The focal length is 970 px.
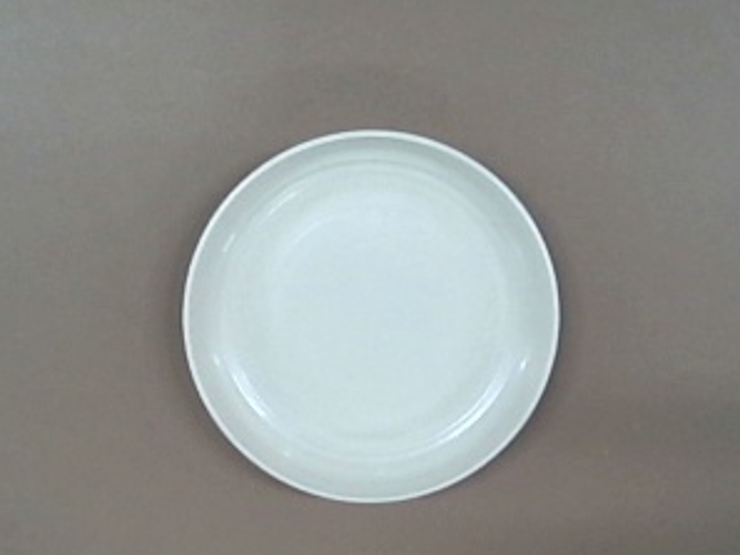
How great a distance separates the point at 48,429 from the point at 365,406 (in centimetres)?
18.1

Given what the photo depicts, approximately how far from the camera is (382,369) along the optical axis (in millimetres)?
533

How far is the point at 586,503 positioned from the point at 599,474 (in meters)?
0.019

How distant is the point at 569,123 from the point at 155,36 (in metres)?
0.222

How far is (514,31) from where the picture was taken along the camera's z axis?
0.521 meters

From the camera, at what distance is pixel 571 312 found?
53.5 centimetres

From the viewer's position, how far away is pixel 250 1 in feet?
1.704

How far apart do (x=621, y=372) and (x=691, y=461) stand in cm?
6.7

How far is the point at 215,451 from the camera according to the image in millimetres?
542

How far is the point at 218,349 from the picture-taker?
1.717 ft

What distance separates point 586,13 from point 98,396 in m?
0.335

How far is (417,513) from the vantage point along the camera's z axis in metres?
0.546

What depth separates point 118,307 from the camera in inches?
21.02

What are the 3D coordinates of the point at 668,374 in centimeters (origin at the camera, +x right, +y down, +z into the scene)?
(16.7, 5.5, 53.9)

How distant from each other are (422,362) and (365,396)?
37 mm

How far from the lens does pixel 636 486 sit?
1.786 feet

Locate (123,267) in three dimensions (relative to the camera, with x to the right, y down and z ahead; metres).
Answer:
(-0.135, -0.005, 0.532)

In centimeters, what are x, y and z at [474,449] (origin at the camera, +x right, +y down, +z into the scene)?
(5.8, 9.5, 52.7)
